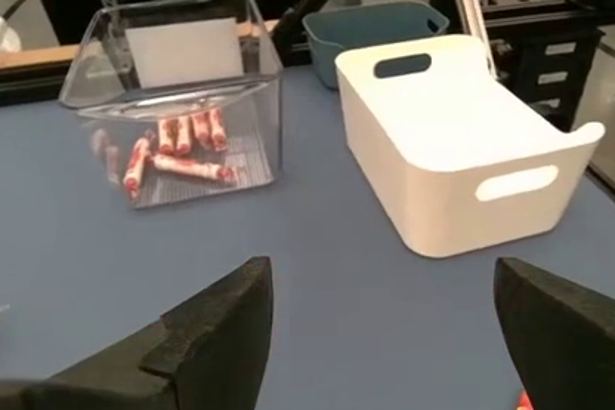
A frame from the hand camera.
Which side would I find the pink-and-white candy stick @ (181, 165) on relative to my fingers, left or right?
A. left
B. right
A.
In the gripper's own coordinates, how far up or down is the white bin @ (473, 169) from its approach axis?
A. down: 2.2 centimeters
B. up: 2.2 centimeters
A.
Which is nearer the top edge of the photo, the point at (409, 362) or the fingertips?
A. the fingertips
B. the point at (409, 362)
A.
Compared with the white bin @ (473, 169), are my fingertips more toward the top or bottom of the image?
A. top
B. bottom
B.
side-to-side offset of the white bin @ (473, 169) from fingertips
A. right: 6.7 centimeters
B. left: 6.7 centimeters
A.
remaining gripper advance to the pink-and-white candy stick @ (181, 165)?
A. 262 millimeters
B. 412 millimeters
A.
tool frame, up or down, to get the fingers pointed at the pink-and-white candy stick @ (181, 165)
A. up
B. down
B.
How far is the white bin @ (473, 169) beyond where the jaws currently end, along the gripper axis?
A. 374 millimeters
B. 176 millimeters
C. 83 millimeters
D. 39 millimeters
B.
